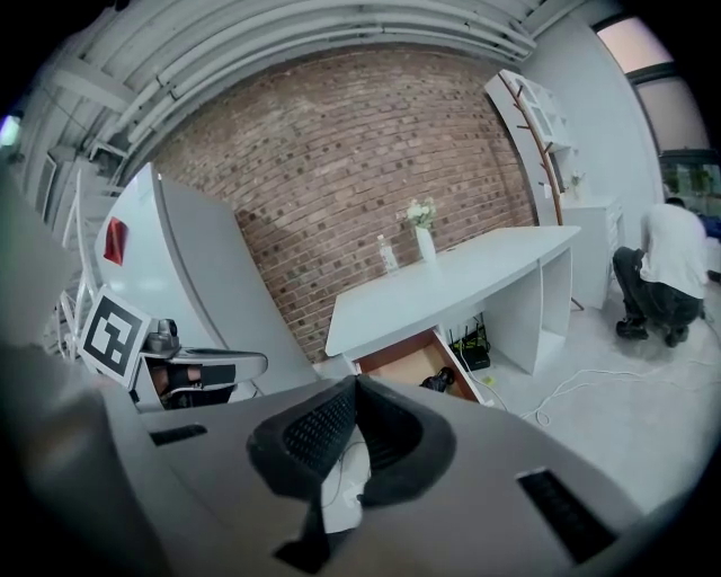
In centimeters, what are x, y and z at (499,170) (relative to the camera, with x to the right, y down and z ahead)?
(101.5, -92.3, 93.2)

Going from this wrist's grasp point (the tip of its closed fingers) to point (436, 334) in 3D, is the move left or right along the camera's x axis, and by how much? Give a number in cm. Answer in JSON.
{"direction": "right", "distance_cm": 24.2}

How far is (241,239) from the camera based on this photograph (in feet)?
2.46

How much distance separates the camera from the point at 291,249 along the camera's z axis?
0.90 metres

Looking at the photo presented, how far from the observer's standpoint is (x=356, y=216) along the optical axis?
0.90m

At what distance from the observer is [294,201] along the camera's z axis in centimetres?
83.1

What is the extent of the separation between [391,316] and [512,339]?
84.1 cm

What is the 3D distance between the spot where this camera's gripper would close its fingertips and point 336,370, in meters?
1.14

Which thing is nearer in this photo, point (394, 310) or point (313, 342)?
point (394, 310)

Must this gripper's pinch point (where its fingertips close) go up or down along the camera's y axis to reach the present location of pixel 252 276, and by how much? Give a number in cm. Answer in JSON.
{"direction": "up", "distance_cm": 12.5}

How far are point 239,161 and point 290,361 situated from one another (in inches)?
46.20

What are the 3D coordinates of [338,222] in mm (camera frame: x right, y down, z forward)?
(-159, -383, 897)

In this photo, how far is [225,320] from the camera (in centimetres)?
44.9

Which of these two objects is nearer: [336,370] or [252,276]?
[252,276]

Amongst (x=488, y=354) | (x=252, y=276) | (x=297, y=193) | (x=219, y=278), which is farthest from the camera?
(x=488, y=354)

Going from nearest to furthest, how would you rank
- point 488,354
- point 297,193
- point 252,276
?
point 252,276
point 297,193
point 488,354

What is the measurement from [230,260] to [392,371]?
2.622 ft

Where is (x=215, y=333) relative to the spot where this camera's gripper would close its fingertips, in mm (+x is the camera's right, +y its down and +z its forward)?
(-428, 68, 278)

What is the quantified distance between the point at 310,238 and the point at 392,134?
0.81 metres

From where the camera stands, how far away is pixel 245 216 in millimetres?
805

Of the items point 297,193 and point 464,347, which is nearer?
point 297,193

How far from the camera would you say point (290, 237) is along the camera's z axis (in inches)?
34.51

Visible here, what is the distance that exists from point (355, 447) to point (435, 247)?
126.2cm

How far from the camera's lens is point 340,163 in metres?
0.81

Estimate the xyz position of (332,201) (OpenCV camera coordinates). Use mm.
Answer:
(-189, -499, 862)

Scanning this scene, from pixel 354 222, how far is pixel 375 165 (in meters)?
0.37

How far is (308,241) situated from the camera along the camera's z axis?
898 millimetres
